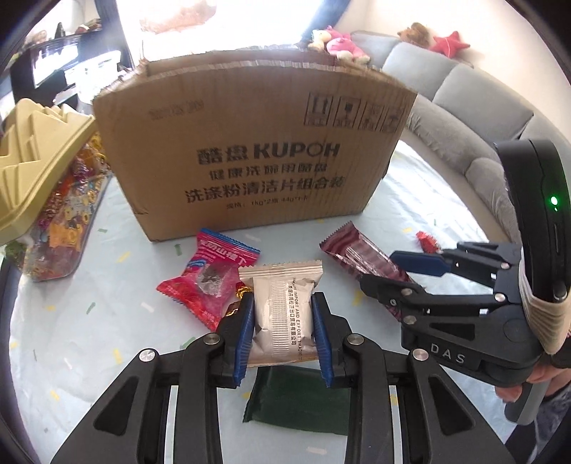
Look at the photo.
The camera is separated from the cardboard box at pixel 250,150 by 137 mm.
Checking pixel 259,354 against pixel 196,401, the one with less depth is pixel 196,401.
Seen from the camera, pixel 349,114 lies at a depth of 127 mm.
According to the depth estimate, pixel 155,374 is 57 mm from the camera.
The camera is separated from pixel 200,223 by 186 mm.
